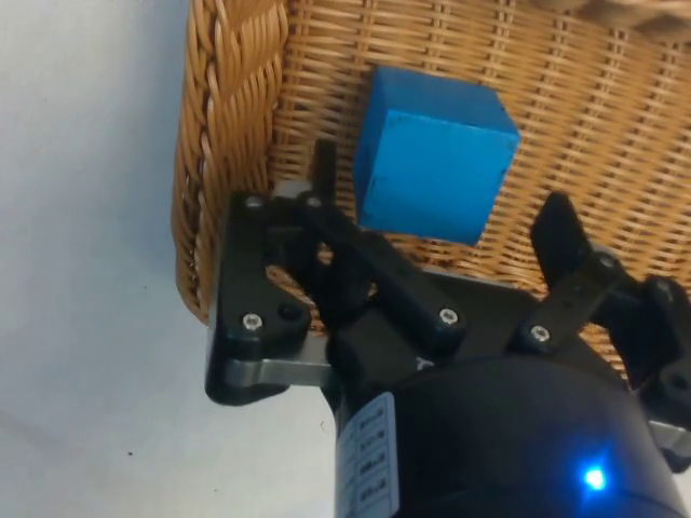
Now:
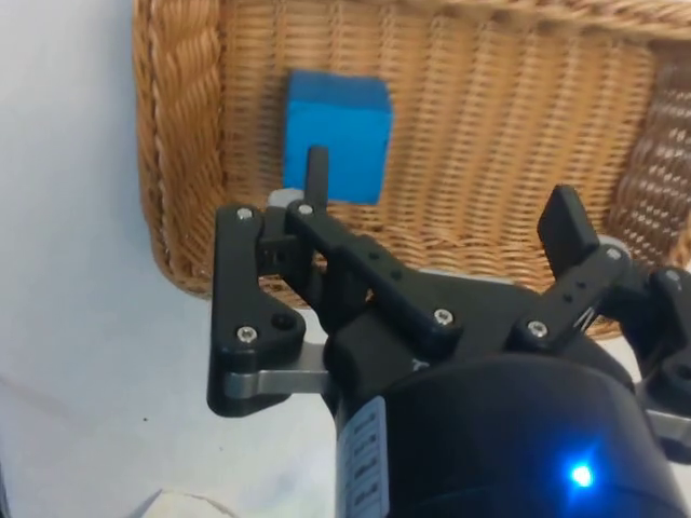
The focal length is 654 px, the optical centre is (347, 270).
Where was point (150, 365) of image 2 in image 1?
[146, 394]
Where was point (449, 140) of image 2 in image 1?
[554, 166]
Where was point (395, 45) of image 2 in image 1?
[510, 47]
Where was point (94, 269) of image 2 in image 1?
[92, 281]
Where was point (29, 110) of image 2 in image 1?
[30, 83]
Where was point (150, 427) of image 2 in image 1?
[138, 462]
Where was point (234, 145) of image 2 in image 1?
[288, 149]
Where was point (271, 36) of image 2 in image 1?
[356, 20]
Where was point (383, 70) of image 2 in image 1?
[489, 75]
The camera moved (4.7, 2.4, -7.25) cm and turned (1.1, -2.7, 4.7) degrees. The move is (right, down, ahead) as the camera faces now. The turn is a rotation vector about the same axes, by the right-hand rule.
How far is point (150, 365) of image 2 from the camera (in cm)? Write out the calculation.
In image 1: (146, 394)
Lens distortion: small
With the camera's turn undone = (146, 394) rotated by (-1.1, 2.7, -4.7) degrees = (190, 420)
Disparity in y = 420 − 365 = 55 px
Pixels from centre = 420 − 270 = 150 px
Depth = (focal length × move down − pixels from centre × move ahead) ÷ disparity = (654 × 2.4 − 150 × (-7.25)) ÷ 55 = (1569.6 − (-1087.5)) ÷ 55 = 2657.1 ÷ 55 = 48.3 cm
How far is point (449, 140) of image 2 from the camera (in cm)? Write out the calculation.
In image 1: (554, 166)
Lens distortion: small
With the camera's turn undone = (554, 166) rotated by (-1.1, 2.7, -4.7) degrees = (579, 159)
Disparity in x = 579 − 449 = 130 px
Pixels from centre = 579 − 347 = 232 px
Depth = (focal length × move right − pixels from centre × move ahead) ÷ disparity = (654 × 4.7 − 232 × (-7.25)) ÷ 130 = (3073.8 − (-1682)) ÷ 130 = 4755.8 ÷ 130 = 36.6 cm
